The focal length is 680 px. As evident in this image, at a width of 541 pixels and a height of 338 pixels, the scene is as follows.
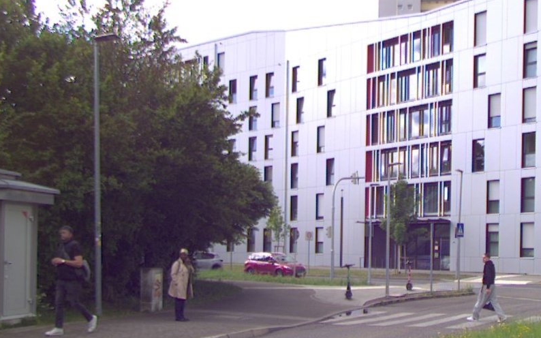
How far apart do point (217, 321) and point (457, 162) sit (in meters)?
35.6

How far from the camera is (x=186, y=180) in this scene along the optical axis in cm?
1919

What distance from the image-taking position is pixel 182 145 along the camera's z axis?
62.5 ft

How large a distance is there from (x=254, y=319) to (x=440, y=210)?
34.3 meters

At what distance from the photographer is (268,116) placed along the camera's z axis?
6401cm

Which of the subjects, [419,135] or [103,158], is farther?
[419,135]

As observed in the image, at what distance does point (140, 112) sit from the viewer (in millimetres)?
20752

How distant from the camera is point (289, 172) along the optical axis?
61.6 meters

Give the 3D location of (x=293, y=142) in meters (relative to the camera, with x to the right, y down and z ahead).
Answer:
(2.18, -2.21, 61.90)

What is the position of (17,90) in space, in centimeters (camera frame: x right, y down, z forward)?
(-579, -168, 1657)

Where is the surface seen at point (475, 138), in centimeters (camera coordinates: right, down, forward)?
(1418, -204, 4614)

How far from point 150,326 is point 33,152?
18.2 ft

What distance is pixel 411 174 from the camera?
165ft

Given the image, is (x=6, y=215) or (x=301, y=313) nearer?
(x=6, y=215)

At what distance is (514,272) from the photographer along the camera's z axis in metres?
38.6

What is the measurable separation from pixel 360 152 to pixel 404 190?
1107 centimetres

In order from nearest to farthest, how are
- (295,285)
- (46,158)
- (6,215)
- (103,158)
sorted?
(6,215)
(46,158)
(103,158)
(295,285)

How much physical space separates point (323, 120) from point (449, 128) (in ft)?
43.0

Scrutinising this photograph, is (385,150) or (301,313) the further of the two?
(385,150)

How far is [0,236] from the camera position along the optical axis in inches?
486

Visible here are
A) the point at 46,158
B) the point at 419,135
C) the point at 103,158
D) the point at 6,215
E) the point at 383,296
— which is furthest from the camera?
the point at 419,135

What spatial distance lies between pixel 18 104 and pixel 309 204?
44.0m

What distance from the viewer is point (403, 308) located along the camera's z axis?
20729 millimetres
